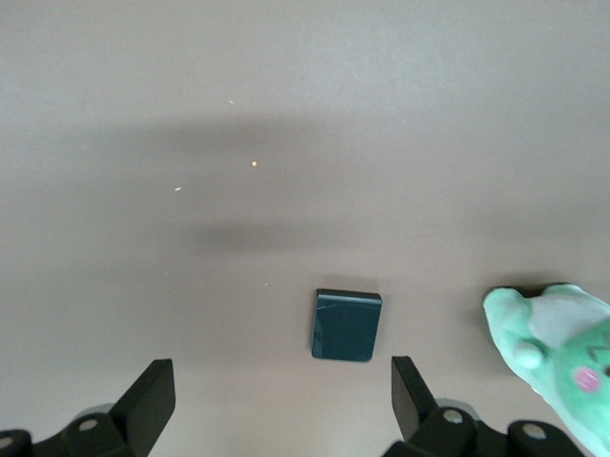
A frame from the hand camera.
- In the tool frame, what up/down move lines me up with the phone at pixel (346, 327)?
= down 3.0 inches
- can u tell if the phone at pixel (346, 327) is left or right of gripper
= right
